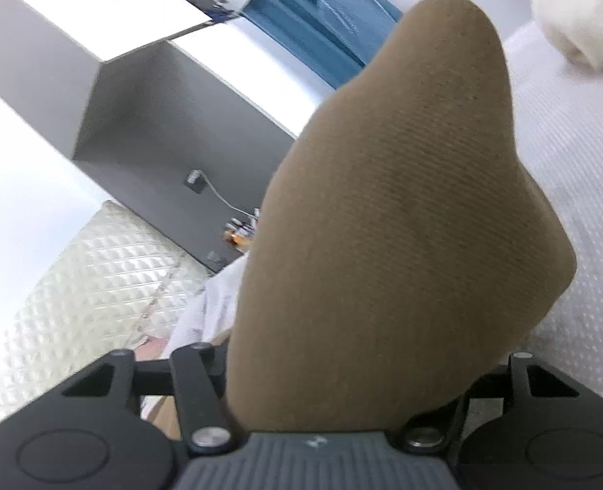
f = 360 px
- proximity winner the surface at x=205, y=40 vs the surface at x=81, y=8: The surface at x=81, y=8.
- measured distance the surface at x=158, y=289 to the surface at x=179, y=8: 1.230 m.
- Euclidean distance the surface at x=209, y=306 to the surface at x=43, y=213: 0.782 m.
